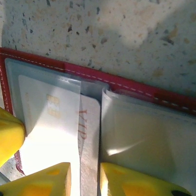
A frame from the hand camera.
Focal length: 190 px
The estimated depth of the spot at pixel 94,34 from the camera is 2.9 inches.
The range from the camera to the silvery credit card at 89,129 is 3.3 inches.
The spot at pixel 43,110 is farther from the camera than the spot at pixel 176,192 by 1.5 inches.
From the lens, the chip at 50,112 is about 3.8 inches away.
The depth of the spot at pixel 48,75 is 3.5 inches.
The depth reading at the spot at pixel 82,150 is 3.6 inches.
